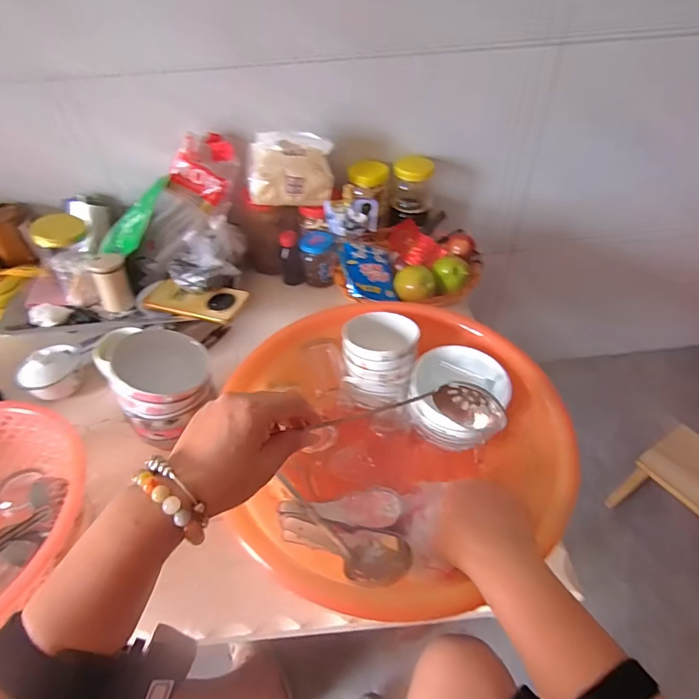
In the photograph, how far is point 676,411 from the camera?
1.229m

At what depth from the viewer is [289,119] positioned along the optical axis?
0.815m

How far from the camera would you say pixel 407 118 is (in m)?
0.838

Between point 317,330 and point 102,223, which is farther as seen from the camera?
point 102,223

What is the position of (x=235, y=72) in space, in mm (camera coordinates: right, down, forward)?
(-190, -463, 753)

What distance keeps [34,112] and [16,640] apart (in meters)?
0.853

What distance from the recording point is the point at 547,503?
42.2 centimetres

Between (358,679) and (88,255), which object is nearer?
(88,255)

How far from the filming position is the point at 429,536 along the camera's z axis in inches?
17.67

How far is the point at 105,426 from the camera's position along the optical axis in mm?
678

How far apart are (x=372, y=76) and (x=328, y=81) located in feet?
0.252

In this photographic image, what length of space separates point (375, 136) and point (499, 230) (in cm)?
36.4

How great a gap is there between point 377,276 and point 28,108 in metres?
0.660

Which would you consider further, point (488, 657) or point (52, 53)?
point (52, 53)

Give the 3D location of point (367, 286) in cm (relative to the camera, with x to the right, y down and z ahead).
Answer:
(3.1, -10.6, 76.0)

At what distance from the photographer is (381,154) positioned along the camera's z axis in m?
0.872

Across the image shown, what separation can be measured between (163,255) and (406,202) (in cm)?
45.4

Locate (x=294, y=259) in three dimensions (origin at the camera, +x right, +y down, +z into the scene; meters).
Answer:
(-0.102, -0.169, 0.843)

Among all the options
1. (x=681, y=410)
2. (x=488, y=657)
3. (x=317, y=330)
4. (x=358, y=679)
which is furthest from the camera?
(x=681, y=410)

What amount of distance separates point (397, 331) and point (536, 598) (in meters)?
0.331

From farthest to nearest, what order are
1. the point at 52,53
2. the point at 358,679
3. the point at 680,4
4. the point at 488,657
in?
the point at 680,4 → the point at 358,679 → the point at 52,53 → the point at 488,657

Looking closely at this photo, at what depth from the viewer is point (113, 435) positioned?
681 mm

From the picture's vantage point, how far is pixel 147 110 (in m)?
0.838
